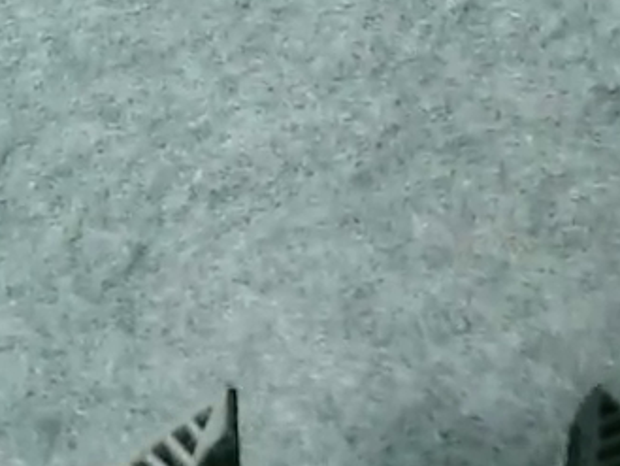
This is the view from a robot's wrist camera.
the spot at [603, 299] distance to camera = 18.9 cm
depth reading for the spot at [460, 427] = 18.0 cm
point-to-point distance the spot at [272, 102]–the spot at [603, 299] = 10.7 cm
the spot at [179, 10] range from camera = 27.1 cm
